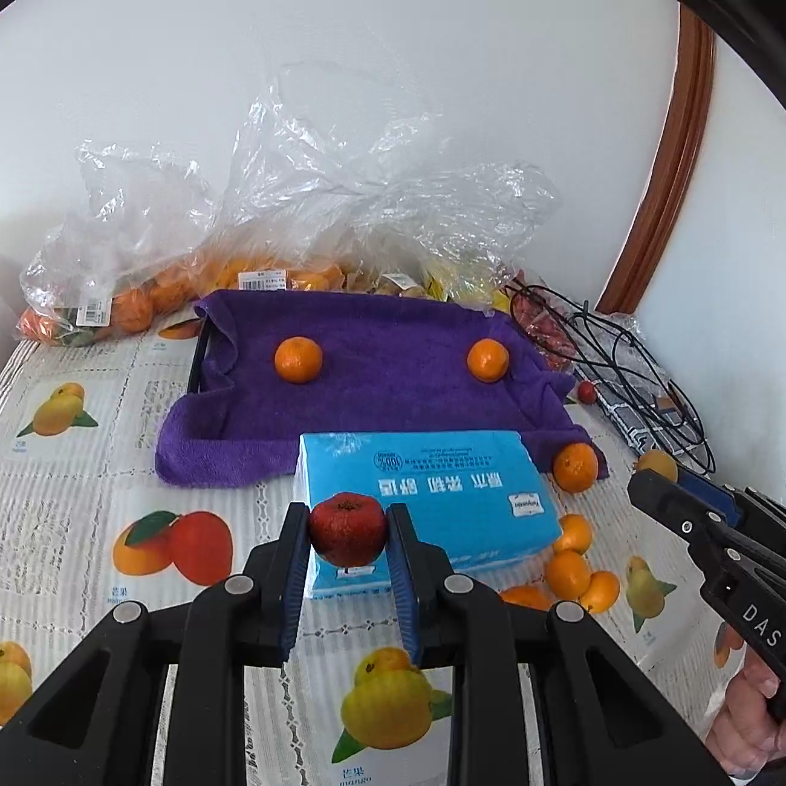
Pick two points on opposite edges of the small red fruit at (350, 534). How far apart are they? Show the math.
Actual span ~ 2.5 cm
Edge pixels: (336, 494), (362, 567)
Span in pixels = sqrt((362 - 336)**2 + (567 - 494)**2) = 77 px
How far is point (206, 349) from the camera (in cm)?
30.6
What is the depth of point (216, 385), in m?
0.283
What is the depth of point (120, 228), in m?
0.235
